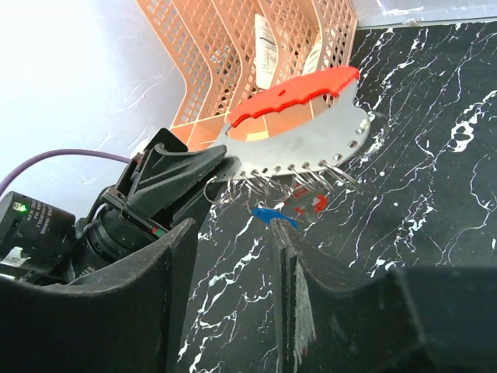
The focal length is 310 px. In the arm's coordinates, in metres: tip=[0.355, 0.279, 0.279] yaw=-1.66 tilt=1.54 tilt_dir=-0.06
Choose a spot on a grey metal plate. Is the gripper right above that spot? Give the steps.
Grey metal plate: pixel (330, 135)
Spot straight below the gripper: (384, 325)
Gap right in the picture ≈ 0.052 m (measured parallel to the ground, though from here the point appears left of the landing spot)
Gap up in the picture ≈ 0.043 m
Picture right, in the arm's axes = (cos(yaw), sin(yaw)) = (cos(-1.66), sin(-1.66)) = (-0.089, -0.996)
Picture up, in the arm's axes = (-sin(yaw), cos(yaw)) = (0.996, -0.089)
Move = gap right · picture right + gap up · picture up = 0.052 · (-0.089, -0.996) + 0.043 · (0.996, -0.089) = (0.038, -0.056) m
Target = tip + move = (0.355, 0.279) + (0.038, -0.056) = (0.393, 0.223) m
Length of the move = √(0.038² + (-0.056)²) = 0.068 m
Lined up (within 0.02 m)? 0.068 ≥ 0.02, so no
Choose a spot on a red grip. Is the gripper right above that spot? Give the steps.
Red grip: pixel (299, 89)
Spot straight below the gripper: (384, 325)
Gap right in the picture ≈ 0.038 m (measured parallel to the ground, though from here the point appears left of the landing spot)
Gap up in the picture ≈ 0.101 m
Picture right, in the arm's axes = (cos(yaw), sin(yaw)) = (cos(-1.66), sin(-1.66)) = (-0.089, -0.996)
Picture up, in the arm's axes = (-sin(yaw), cos(yaw)) = (0.996, -0.089)
Move = gap right · picture right + gap up · picture up = 0.038 · (-0.089, -0.996) + 0.101 · (0.996, -0.089) = (0.097, -0.047) m
Target = tip + move = (0.355, 0.279) + (0.097, -0.047) = (0.452, 0.232) m
Length of the move = √(0.097² + (-0.047)²) = 0.108 m
Lined up (within 0.02 m)? 0.108 ≥ 0.02, so no
